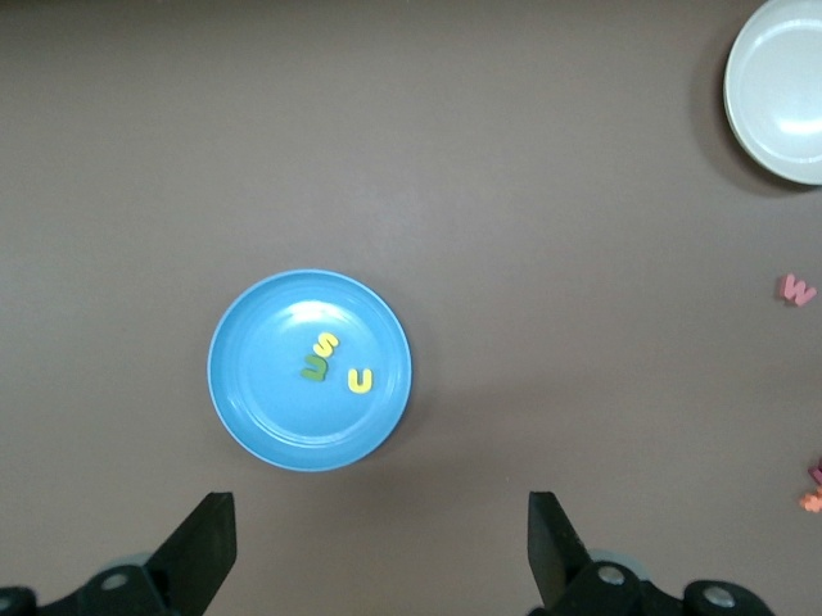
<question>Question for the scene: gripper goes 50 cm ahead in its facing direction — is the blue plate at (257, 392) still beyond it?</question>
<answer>No</answer>
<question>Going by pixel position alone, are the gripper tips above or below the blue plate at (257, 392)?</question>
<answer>Below</answer>
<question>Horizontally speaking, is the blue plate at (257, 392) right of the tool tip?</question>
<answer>No</answer>
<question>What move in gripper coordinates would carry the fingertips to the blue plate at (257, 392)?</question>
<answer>14.8 cm to the left, 4.6 cm down, 33.1 cm forward</answer>
